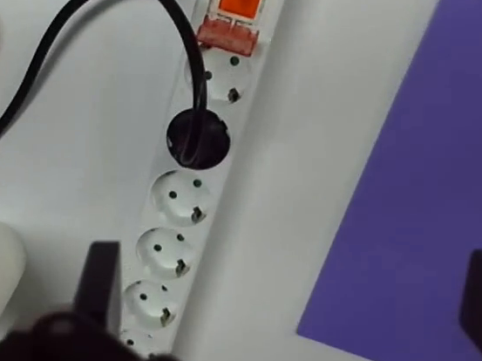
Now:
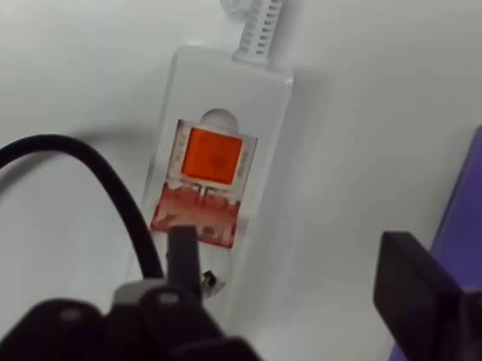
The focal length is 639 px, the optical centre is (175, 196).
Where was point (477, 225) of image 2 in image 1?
[436, 65]
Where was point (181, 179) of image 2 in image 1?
[218, 13]
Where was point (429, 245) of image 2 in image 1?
[399, 80]
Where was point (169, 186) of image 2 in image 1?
[209, 17]
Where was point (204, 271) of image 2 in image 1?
[229, 89]
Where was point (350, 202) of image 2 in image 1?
[343, 44]
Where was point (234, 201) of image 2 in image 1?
[255, 31]
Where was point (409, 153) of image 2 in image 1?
[389, 6]
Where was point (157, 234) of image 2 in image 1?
[204, 50]
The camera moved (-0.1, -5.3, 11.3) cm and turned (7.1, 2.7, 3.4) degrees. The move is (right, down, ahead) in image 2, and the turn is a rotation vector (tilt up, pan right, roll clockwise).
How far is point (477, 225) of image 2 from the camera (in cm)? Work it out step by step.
In image 1: (436, 65)
Lens distortion: small
Without the rotation = (436, 65) rotated by (-7.1, -2.7, -3.4) degrees = (391, 134)
Parallax in y = 134 - 225 = -91 px
Pixels from centre = 134 - 196 = -62 px
Depth = (focal length * move down - pixels from centre * move ahead) / parallax = (639 * (-5.3) - (-62) * 11.3) / (-91) = (-3386.7 - (-700.6)) / (-91) = -2686.1 / (-91) = 29.5 cm
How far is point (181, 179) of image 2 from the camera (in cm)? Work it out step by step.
In image 1: (218, 13)
Lens distortion: small
Without the rotation = (218, 13) rotated by (-7.1, -2.7, -3.4) degrees = (179, 95)
Parallax in y = 95 - 179 = -84 px
Pixels from centre = 95 - 196 = -101 px
Depth = (focal length * move down - pixels from centre * move ahead) / parallax = (639 * (-5.3) - (-101) * 11.3) / (-84) = (-3386.7 - (-1141.3)) / (-84) = -2245.4 / (-84) = 26.7 cm
